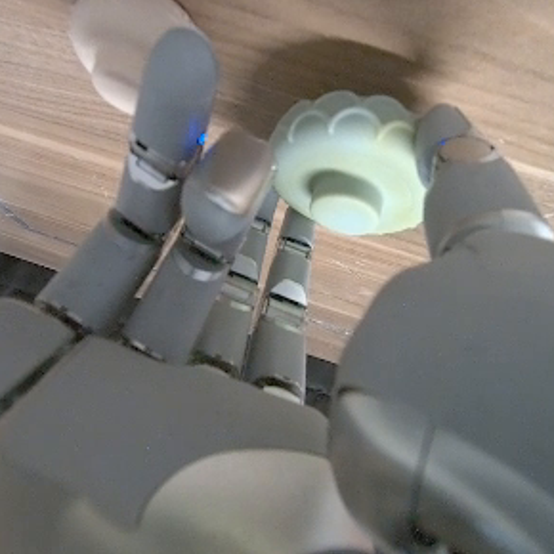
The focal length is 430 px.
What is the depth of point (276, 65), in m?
0.157
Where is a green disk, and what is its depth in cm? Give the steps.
Location: (344, 167)
Edges: (349, 92), (349, 235)
Apparent size = 235 − 92 = 143 px
True size ≈ 4.2 cm
Depth = focal length × true size ÷ apparent size = 430 × 4.2 ÷ 143 = 12.6 cm
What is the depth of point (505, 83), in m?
0.133
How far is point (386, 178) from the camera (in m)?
0.129
